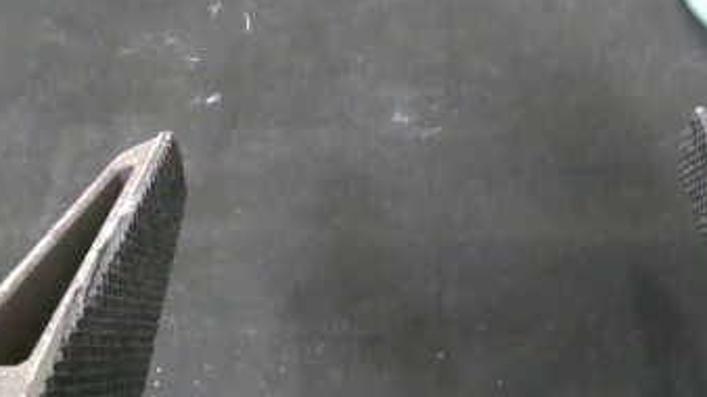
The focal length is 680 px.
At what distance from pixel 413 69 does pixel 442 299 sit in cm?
9.1

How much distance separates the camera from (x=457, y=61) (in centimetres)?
26.2

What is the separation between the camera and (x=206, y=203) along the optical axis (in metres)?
0.248

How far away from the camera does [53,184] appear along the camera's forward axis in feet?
0.832

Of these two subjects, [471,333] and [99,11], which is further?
[99,11]

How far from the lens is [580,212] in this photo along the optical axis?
23.7cm

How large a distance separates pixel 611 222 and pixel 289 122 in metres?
0.123

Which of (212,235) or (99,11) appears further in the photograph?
(99,11)

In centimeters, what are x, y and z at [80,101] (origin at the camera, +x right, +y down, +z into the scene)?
(-10.6, -3.8, 26.6)

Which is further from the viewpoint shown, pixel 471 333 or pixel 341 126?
pixel 341 126

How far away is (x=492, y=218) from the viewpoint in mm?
238

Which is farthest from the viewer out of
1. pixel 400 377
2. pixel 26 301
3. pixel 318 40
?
pixel 318 40

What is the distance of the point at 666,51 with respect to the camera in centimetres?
25.8

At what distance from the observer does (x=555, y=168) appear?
0.244m

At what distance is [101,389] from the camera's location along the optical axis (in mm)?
87

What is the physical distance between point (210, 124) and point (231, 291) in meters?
0.066

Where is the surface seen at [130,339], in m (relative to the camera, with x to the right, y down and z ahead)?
(-0.031, 0.020, 0.097)

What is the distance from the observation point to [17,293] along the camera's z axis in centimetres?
8.5

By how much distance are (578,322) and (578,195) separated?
46mm

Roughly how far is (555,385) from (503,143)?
87mm

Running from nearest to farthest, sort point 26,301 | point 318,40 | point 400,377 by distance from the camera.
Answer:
point 26,301 → point 400,377 → point 318,40

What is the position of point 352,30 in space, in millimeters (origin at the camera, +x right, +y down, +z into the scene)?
(0, -68, 270)
